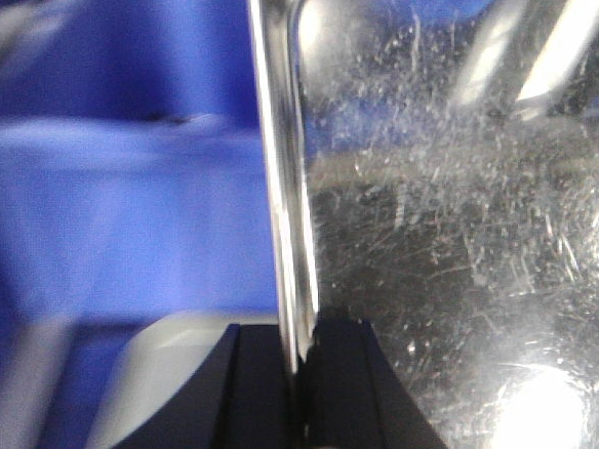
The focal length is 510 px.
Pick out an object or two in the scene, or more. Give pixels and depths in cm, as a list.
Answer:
- gripped silver tray (466,243): 14.3 cm

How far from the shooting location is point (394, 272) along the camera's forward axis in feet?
0.466

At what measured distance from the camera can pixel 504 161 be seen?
0.139m

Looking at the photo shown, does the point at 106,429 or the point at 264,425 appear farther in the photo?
the point at 106,429

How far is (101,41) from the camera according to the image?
0.600 m

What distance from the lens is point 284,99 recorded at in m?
0.124

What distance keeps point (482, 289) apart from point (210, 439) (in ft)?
0.326

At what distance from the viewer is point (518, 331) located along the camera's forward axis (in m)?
0.150

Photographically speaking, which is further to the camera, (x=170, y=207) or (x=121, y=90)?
(x=121, y=90)

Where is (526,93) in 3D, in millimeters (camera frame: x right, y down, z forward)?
(59, -34, 134)

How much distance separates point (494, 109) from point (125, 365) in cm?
31.8

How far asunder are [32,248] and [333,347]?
33.7 centimetres

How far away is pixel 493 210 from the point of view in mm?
142

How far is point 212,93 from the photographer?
62.9 cm

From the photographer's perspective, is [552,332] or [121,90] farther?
[121,90]

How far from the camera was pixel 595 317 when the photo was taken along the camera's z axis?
152 millimetres

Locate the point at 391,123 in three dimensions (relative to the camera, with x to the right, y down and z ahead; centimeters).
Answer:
(2.4, -2.6, 13.2)
